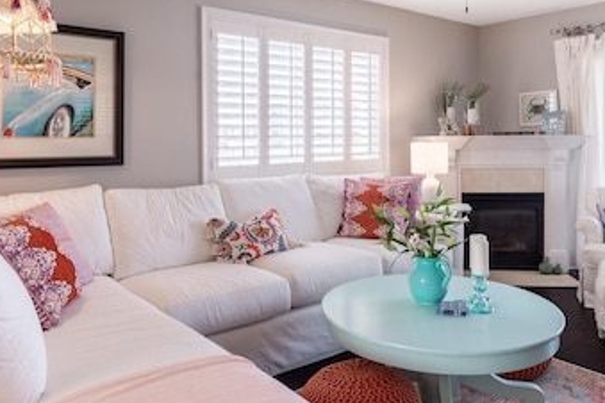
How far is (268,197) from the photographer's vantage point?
3.72 metres

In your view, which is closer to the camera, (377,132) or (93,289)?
(93,289)

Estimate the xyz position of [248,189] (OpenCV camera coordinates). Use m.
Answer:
(-0.37, -0.10, 3.67)

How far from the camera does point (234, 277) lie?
2903 millimetres

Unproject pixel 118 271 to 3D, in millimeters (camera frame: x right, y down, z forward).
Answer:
(-1037, 383, 3013)

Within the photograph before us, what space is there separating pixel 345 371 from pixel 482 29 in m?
4.62

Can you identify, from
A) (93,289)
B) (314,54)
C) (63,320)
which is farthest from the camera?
(314,54)

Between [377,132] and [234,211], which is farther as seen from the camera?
[377,132]

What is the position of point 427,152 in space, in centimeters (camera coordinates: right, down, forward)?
(111, -45, 445)

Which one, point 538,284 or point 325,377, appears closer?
point 325,377

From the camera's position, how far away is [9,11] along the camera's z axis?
2.05m

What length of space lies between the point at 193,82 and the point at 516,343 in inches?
104

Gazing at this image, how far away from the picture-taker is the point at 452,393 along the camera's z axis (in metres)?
2.34

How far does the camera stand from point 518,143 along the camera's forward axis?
4.81 m

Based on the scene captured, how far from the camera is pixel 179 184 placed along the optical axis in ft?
12.0

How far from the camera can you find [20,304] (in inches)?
63.5

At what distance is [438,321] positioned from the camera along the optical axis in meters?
2.28

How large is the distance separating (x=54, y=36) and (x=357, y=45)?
2.52 m

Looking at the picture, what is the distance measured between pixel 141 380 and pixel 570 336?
2873 millimetres

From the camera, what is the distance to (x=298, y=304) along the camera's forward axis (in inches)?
120

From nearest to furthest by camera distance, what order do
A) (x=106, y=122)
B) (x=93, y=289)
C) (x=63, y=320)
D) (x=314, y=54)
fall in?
(x=63, y=320) → (x=93, y=289) → (x=106, y=122) → (x=314, y=54)

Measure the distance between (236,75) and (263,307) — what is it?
5.92ft

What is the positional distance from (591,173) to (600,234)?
945 millimetres
